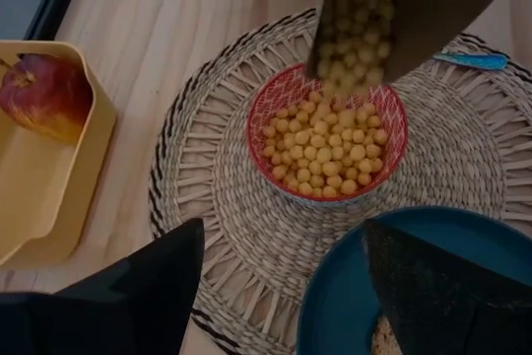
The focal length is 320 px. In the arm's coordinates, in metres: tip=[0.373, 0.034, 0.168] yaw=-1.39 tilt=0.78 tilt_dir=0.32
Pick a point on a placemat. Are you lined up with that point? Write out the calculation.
Placemat: at (487, 164)
Where the gripper would land, going straight down: (302, 287)
Offset right in the image ≈ 0.165 m
Offset up in the image ≈ 0.099 m
Image right, in the arm's axes = (cos(yaw), sin(yaw)) = (cos(-1.39), sin(-1.39)) = (0.180, -0.984)
Image up, in the arm's axes = (-sin(yaw), cos(yaw)) = (0.984, 0.180)
Move = offset right * image right + offset up * image up = 0.165 * (0.180, -0.984) + 0.099 * (0.984, 0.180) = (0.127, -0.145) m
New position = tip + move = (0.373, 0.034) + (0.127, -0.145) = (0.500, -0.111) m
Distance to move = sqrt(0.127^2 + (-0.145)^2) = 0.193 m
Lined up (within 0.02 m)? 0.193 >= 0.02, so no
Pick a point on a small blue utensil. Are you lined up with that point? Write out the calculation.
Small blue utensil: at (487, 62)
Where the gripper would land, going straight down: (302, 287)
Offset right in the image ≈ 0.187 m
Offset up in the image ≈ 0.200 m
Image right, in the arm's axes = (cos(yaw), sin(yaw)) = (cos(-1.39), sin(-1.39)) = (0.180, -0.984)
Image up, in the arm's axes = (-sin(yaw), cos(yaw)) = (0.984, 0.180)
Move = offset right * image right + offset up * image up = 0.187 * (0.180, -0.984) + 0.200 * (0.984, 0.180) = (0.230, -0.148) m
New position = tip + move = (0.373, 0.034) + (0.230, -0.148) = (0.603, -0.114) m
Distance to move = sqrt(0.230^2 + (-0.148)^2) = 0.274 m
Lined up (within 0.02 m)? 0.274 >= 0.02, so no
